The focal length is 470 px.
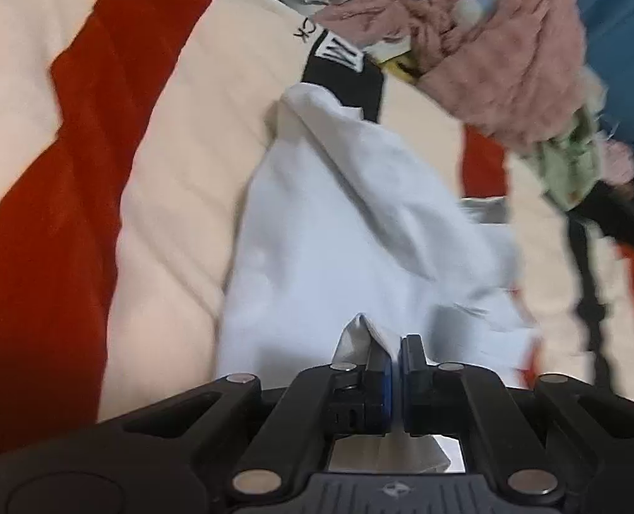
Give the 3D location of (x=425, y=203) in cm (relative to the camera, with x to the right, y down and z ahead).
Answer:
(6.5, -3.2, 27.8)

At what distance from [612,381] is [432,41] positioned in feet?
2.775

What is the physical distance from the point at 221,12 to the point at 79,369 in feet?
1.096

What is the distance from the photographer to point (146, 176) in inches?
10.93

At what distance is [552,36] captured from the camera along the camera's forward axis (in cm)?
92.1

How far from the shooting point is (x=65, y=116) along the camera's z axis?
25.0cm

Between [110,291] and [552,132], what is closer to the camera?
[110,291]

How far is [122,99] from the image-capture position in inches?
11.41

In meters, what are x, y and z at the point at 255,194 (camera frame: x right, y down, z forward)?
(-0.040, -0.040, 0.301)

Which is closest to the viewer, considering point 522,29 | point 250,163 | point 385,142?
point 385,142

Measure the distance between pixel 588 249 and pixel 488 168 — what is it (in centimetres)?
22.4

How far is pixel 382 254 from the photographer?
0.952 ft

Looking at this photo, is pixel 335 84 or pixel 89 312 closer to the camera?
pixel 89 312

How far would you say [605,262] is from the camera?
62.2cm

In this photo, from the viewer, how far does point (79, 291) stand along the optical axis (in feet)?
0.666

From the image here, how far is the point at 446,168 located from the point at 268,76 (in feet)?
0.708

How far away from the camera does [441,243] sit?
0.283 meters

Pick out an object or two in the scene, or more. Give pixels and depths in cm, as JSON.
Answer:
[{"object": "white garment", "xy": [355, 235], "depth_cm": 28.8}]
